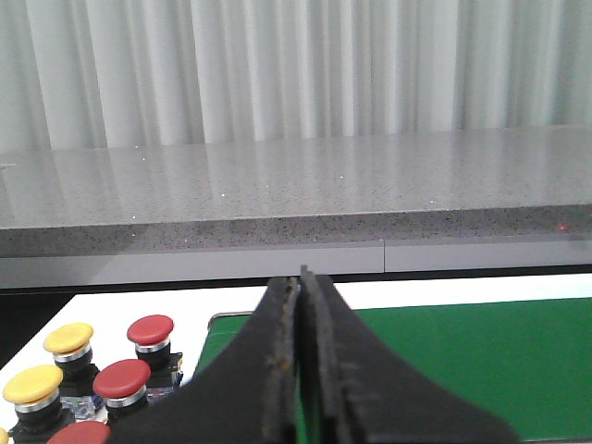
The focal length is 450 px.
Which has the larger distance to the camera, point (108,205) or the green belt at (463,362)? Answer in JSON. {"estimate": "point (108,205)"}
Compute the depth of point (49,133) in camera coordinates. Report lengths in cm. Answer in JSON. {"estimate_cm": 105.3}
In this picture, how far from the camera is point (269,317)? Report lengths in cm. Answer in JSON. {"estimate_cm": 9.8}
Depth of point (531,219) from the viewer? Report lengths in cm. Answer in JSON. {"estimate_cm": 55.9}
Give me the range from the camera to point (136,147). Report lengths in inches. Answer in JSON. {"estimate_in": 42.4}
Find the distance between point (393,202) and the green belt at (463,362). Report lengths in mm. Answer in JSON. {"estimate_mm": 297}
